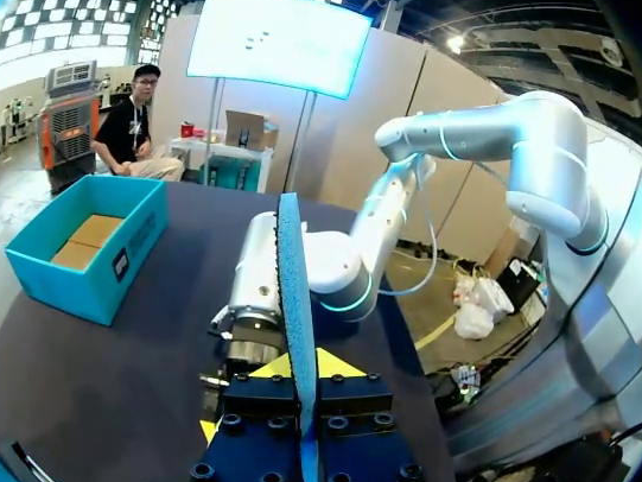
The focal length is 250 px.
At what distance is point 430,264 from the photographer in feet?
7.986

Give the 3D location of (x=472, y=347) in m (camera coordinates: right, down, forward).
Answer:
(1.214, 0.815, 1.590)

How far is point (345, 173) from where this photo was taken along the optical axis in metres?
2.064

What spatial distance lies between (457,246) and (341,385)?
2862 millimetres

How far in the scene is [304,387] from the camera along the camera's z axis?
8.0cm

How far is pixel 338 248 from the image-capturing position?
366 millimetres

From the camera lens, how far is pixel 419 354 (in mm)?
1430

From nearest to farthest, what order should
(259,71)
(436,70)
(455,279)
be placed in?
1. (259,71)
2. (436,70)
3. (455,279)

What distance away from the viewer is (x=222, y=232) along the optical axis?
671 millimetres

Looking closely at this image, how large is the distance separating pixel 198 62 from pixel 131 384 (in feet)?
5.310

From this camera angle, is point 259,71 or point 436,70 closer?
point 259,71

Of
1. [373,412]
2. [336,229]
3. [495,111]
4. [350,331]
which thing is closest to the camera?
[373,412]

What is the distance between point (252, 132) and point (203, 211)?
99.3cm

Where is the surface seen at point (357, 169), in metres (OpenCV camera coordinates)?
(0.312, -0.605, 2.042)

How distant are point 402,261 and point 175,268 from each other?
7.002 ft

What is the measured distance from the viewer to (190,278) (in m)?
0.500

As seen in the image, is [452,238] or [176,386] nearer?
[176,386]

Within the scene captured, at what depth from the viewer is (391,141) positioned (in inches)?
21.34

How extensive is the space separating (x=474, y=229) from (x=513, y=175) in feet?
8.339

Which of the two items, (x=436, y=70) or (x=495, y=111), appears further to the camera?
(x=436, y=70)

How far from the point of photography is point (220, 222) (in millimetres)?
704

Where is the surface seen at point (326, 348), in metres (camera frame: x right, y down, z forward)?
(0.013, 0.208, 0.456)

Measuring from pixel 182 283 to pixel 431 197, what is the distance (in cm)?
224.9
